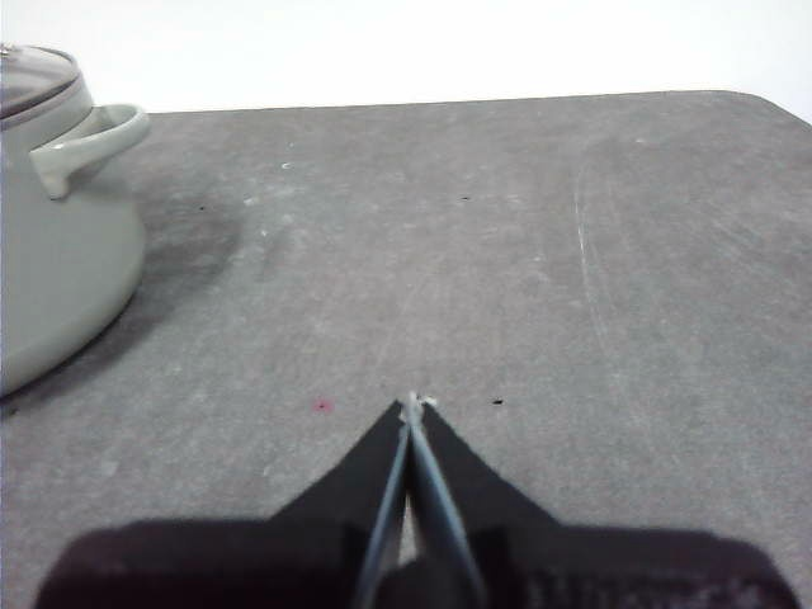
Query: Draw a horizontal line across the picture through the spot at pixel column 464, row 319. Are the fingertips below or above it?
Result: Below.
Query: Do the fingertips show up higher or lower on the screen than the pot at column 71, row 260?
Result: Lower.
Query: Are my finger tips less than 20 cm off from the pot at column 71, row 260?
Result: No.
